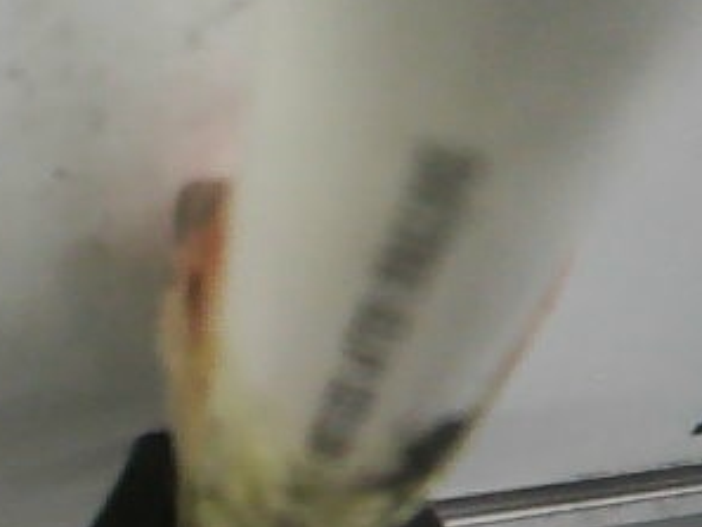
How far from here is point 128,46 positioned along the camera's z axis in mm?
71

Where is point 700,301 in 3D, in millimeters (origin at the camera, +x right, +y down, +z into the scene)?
(36, 4, 123)

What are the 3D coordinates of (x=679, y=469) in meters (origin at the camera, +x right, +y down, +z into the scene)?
(0.046, 0.028, 0.170)

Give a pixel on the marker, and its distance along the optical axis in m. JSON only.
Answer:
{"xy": [433, 147], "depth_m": 0.075}

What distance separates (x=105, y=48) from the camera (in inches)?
2.80

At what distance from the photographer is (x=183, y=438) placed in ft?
0.330

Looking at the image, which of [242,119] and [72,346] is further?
[72,346]

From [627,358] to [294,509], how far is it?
0.167 ft

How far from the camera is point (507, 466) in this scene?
0.155 metres

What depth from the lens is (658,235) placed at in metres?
0.109

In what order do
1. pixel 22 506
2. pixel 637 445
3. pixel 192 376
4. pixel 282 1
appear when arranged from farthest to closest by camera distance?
pixel 637 445
pixel 22 506
pixel 192 376
pixel 282 1

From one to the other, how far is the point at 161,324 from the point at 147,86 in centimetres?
3.0

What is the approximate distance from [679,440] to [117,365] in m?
0.084

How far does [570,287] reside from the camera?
0.373 feet

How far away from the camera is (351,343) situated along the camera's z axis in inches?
3.34

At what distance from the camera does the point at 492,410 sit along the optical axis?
137mm

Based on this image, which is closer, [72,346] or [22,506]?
[72,346]
